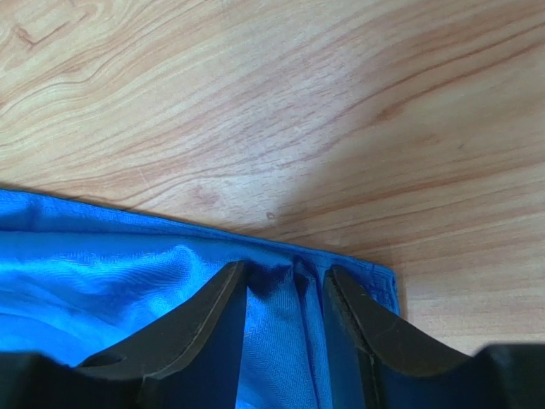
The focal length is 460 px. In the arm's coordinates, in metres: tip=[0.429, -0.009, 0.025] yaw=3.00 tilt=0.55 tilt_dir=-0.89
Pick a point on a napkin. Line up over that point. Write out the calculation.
Napkin: at (84, 276)
Going straight down, the gripper lands at: (287, 267)
Error right in the picture ~ -0.091 m
Error up in the picture ~ -0.025 m
Picture right, in the arm's axes = (cos(yaw), sin(yaw)) = (cos(3.00), sin(3.00)) = (-0.990, 0.141)
Picture up, in the arm's axes = (-sin(yaw), cos(yaw)) = (-0.141, -0.990)
Move = error right * picture right + error up * picture up = -0.091 * (-0.990, 0.141) + (-0.025) * (-0.141, -0.990) = (0.094, 0.012) m
New position = tip + move = (0.429, -0.009) + (0.094, 0.012) = (0.523, 0.003) m
Distance to move = sqrt(0.094**2 + 0.012**2) = 0.095 m
Lined up before moving (within 0.02 m)? 0.095 >= 0.02, so no
